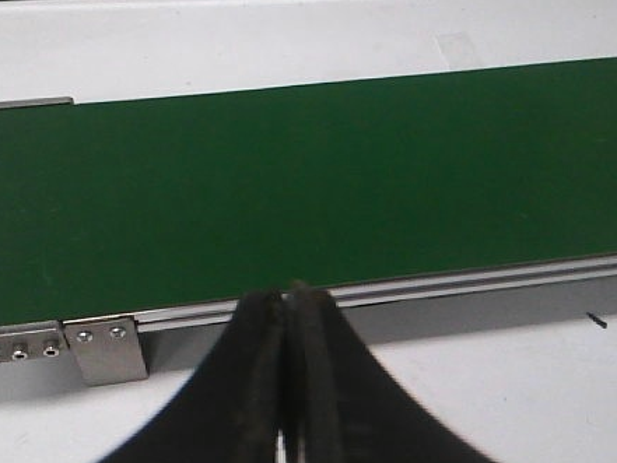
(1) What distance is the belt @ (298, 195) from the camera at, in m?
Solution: approximately 0.383 m
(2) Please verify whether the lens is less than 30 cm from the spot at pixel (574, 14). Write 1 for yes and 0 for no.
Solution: 0
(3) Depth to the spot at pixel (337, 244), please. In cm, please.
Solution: approximately 36.5 cm
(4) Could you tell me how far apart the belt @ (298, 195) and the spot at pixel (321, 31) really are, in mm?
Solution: approximately 240 mm
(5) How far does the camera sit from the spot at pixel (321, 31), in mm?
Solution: approximately 571 mm
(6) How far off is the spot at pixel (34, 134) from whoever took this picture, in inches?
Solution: approximately 15.6 in
